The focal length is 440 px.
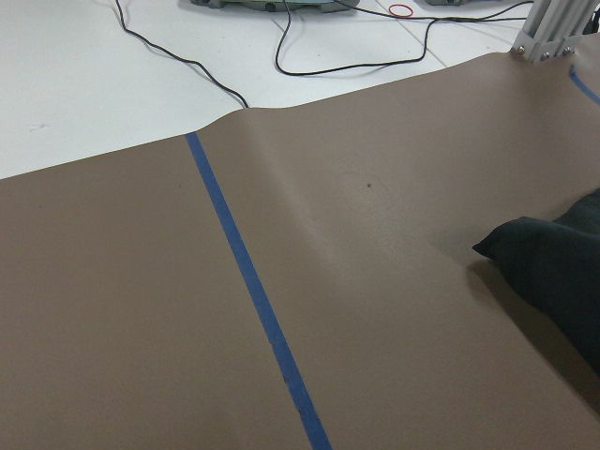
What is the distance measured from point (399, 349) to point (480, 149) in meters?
0.212

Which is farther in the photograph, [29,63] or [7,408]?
[29,63]

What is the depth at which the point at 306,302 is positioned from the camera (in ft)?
0.977

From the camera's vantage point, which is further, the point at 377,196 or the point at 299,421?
the point at 377,196

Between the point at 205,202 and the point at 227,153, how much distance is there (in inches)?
2.26

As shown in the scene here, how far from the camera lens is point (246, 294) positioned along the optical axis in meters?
0.300

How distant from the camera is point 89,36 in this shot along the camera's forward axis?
66.5 cm

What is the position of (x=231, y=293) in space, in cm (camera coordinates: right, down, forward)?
(-4.8, 4.6, 30.0)

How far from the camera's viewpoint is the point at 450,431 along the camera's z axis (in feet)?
0.827

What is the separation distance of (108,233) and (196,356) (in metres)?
0.121

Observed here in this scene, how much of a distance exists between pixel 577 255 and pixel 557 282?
0.022 m

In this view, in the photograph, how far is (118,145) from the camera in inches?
20.73

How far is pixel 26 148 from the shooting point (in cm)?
51.6

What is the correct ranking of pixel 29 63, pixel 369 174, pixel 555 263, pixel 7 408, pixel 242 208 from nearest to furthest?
pixel 7 408 → pixel 555 263 → pixel 242 208 → pixel 369 174 → pixel 29 63

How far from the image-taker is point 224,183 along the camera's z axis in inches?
14.13

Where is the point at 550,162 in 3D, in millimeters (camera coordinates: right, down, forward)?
(223, -58, 388)

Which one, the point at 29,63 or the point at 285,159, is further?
the point at 29,63

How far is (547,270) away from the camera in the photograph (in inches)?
11.46

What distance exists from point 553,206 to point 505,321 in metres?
0.123

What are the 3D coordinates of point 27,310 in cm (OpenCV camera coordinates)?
(-18.0, 5.5, 28.7)

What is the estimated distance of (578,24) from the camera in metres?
0.453

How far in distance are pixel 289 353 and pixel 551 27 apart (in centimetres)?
41.8

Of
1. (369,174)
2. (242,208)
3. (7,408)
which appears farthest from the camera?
(369,174)
